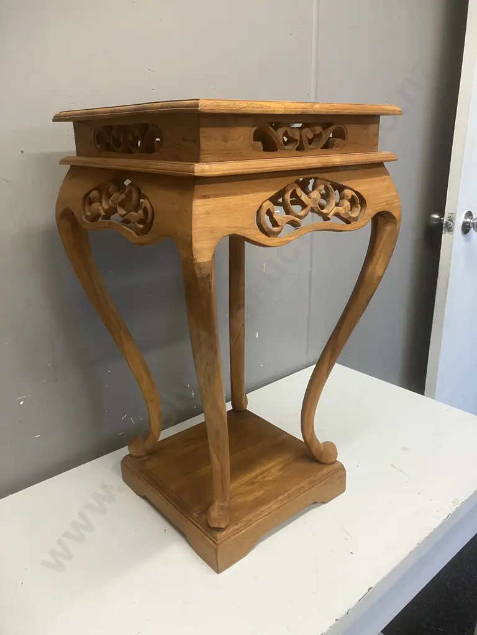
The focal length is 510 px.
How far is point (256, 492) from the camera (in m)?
0.896
